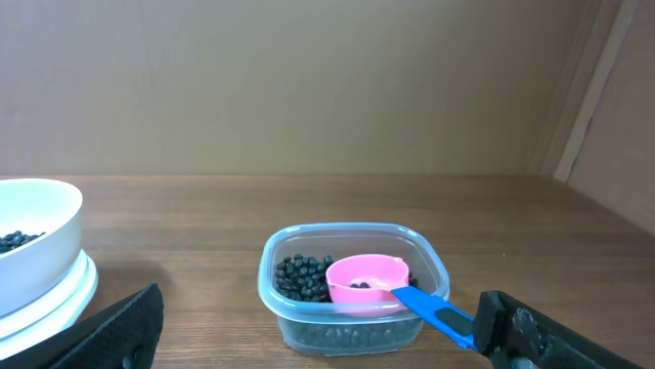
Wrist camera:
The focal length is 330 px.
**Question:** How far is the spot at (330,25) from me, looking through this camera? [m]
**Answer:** 0.532

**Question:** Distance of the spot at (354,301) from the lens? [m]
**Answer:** 0.268

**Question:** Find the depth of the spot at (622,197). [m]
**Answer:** 0.549

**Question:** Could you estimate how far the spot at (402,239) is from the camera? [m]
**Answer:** 0.340

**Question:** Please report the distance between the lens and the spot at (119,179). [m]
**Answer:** 0.585

